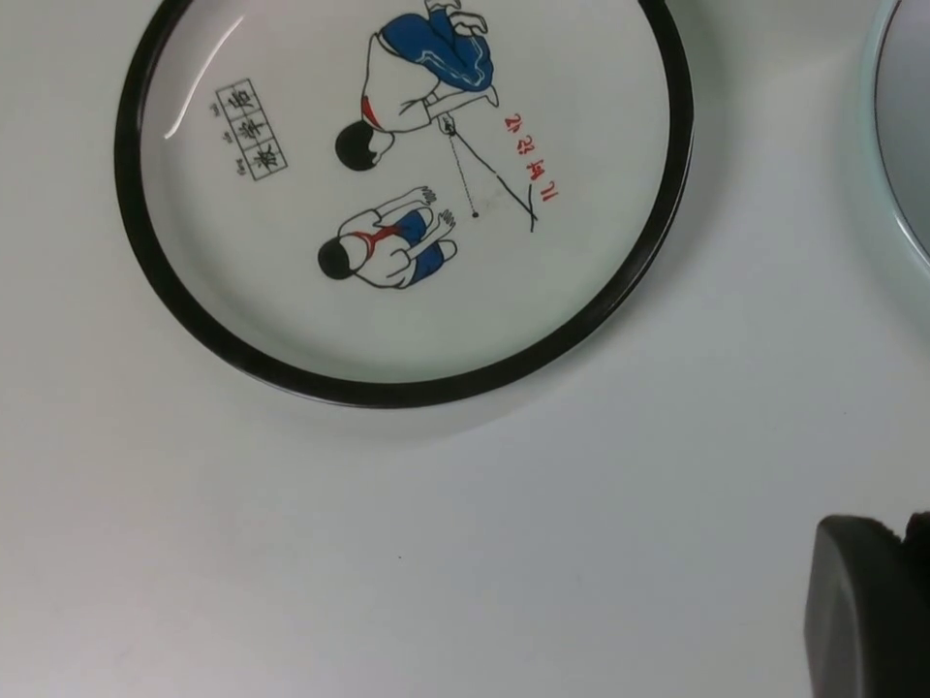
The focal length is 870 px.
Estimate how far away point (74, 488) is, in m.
0.290
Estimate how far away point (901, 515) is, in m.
0.276
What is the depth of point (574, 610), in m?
0.274
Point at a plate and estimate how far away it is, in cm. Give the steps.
Location: (401, 161)
Edges: (120, 203), (677, 203)
Size in pixels = 677 - 120 = 557 px
Physical size: about 17.9 cm
Depth = focal length * physical size / size in pixels = 870 * 17.9 / 557 = 28.0 cm
